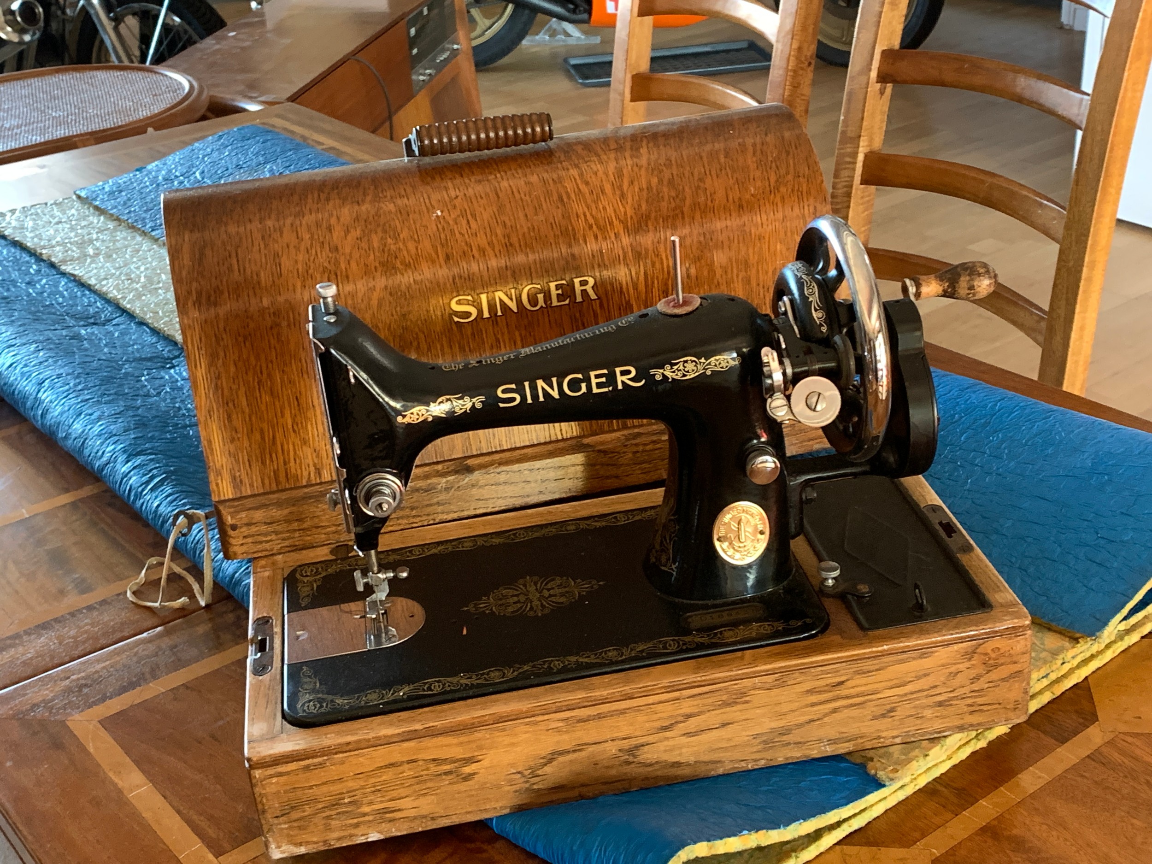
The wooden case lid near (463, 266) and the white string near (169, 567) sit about 27.8 cm from each other.
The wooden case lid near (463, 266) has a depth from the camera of 109.3 cm.
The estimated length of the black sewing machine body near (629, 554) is 36.3 cm.
